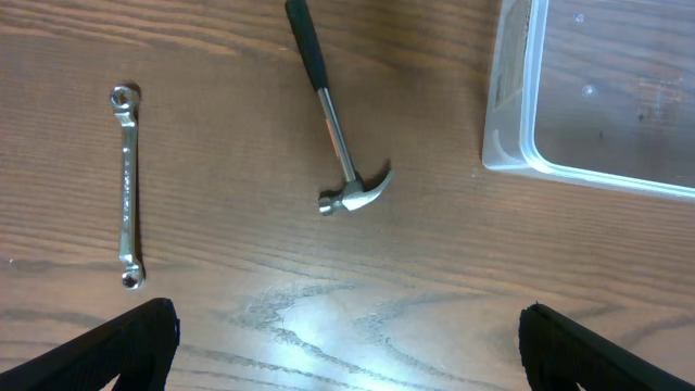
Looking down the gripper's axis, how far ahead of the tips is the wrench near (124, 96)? 0.228 m
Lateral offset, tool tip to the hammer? 0.003 m to the right
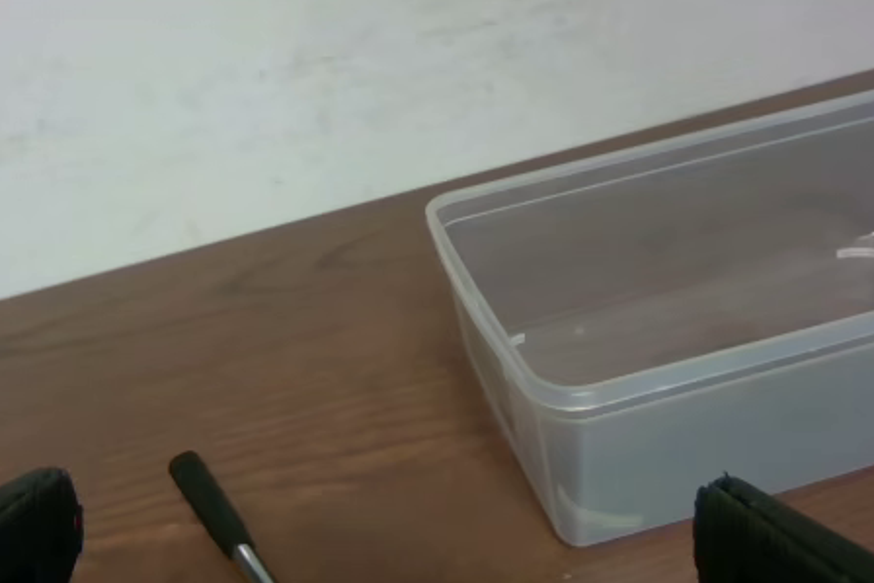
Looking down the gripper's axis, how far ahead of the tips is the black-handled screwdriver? 0.189 m
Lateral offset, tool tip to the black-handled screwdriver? 0.106 m to the left
